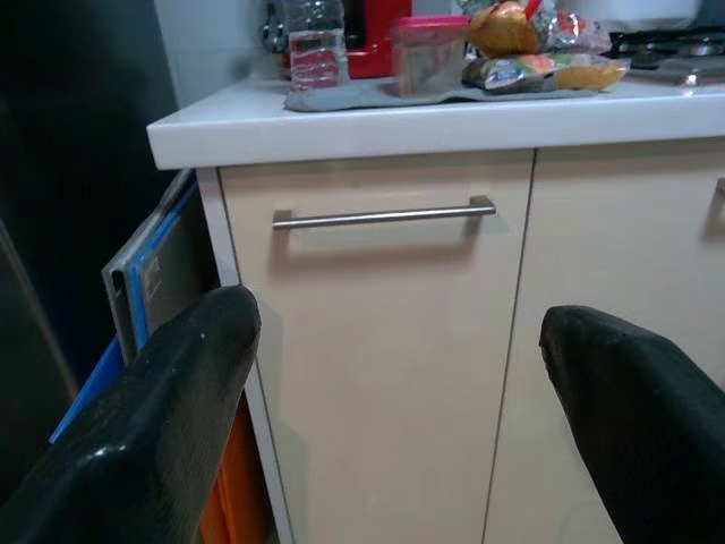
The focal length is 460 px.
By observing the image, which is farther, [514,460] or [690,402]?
[514,460]

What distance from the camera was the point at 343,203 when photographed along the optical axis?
1.414 feet

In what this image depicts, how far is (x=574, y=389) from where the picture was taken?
8.8cm

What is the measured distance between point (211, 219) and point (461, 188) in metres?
0.236

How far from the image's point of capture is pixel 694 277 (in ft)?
1.652

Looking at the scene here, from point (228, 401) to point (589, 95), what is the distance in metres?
0.445

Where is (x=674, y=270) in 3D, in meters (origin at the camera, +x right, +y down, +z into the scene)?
(0.334, 0.001, 0.498)

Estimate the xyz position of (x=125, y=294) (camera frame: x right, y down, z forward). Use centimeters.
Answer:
(-19.3, 2.0, 36.6)

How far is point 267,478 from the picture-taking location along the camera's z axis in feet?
1.992

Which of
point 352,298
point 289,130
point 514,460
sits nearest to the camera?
point 289,130

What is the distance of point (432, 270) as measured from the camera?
47.4 centimetres

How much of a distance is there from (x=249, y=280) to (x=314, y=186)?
118 mm

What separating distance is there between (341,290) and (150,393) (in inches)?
16.33

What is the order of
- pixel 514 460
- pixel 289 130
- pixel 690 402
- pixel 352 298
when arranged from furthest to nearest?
1. pixel 514 460
2. pixel 352 298
3. pixel 289 130
4. pixel 690 402

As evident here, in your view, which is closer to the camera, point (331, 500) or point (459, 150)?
point (459, 150)

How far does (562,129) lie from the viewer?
40.9cm

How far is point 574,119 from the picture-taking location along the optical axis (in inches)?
15.99

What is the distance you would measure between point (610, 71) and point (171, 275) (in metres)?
0.445

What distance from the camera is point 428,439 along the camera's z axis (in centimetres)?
59.6

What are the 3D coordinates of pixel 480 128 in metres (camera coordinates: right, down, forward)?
(0.100, -0.123, 0.404)

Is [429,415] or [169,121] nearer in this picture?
[169,121]

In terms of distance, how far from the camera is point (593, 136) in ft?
1.354

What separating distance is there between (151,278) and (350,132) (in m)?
0.208
